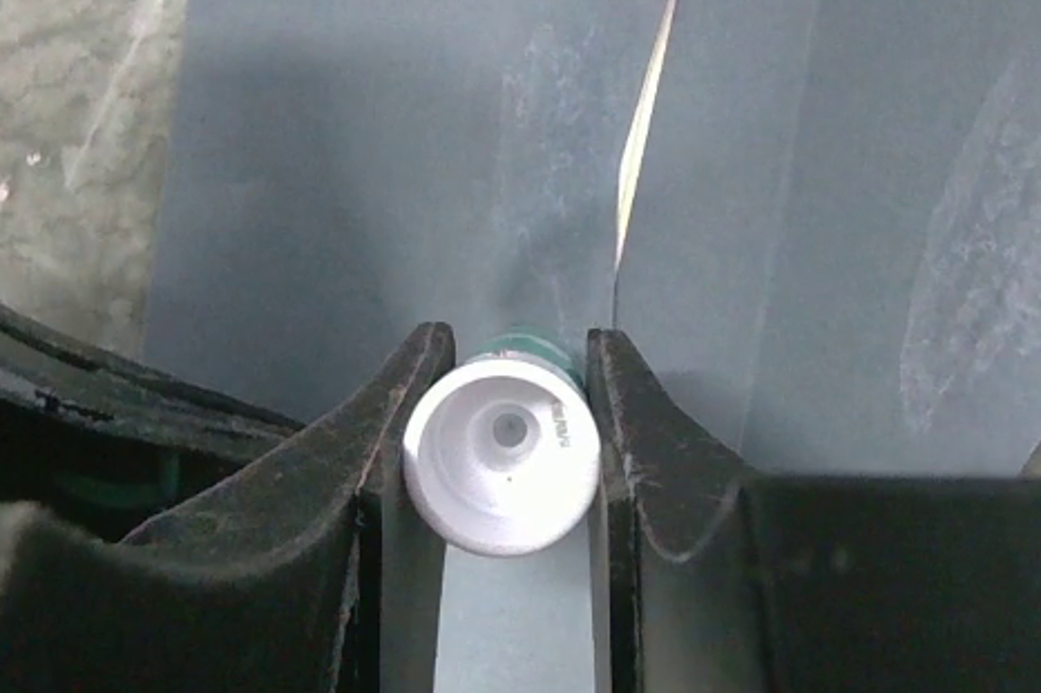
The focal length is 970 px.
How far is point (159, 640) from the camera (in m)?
0.048
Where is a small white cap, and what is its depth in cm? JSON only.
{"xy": [503, 434], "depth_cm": 10.3}
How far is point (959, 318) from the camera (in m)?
0.166
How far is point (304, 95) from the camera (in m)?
0.174
